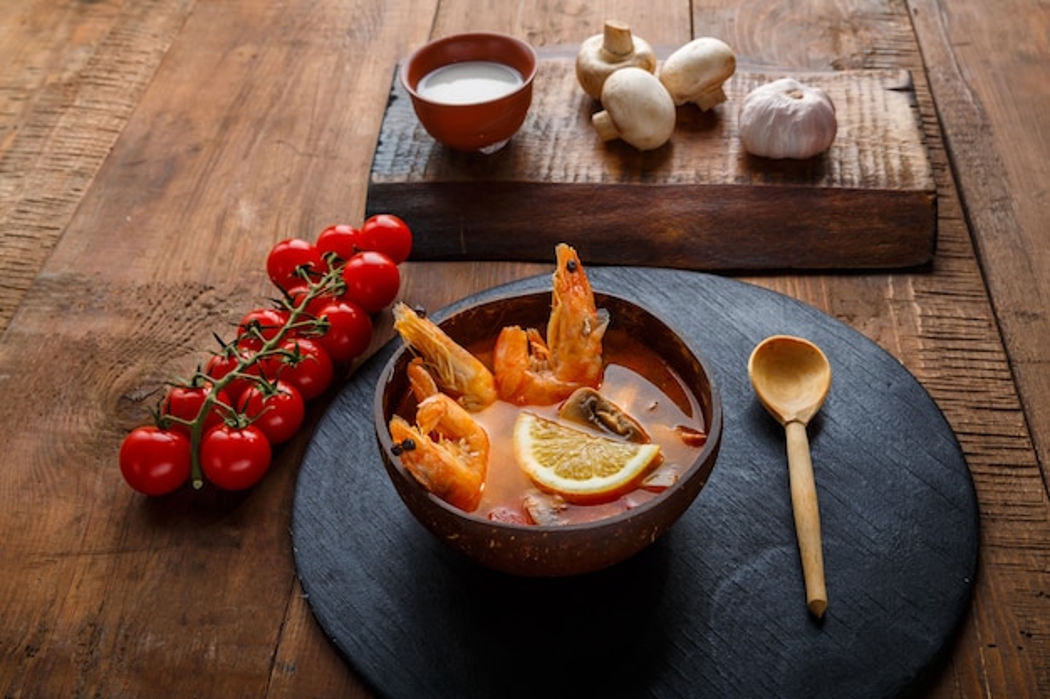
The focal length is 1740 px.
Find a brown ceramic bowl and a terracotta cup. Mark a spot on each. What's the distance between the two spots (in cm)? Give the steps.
Brown ceramic bowl: pixel (567, 537), depth ≈ 64.3 cm
Terracotta cup: pixel (475, 114), depth ≈ 91.4 cm
Gap in the image plane ≈ 19.8 cm
Depth gap = 91.4 − 64.3 = 27.1 cm
Distance = √(gap in the image plane² + depth gap²) = √(19.8² + 27.1²) = 33.6 cm
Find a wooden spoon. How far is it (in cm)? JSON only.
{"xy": [795, 406], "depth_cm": 75.2}
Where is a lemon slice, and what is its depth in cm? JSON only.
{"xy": [577, 458], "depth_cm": 67.5}
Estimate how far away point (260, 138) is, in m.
1.003
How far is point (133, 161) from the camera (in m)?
0.988
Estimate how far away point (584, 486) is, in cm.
66.8
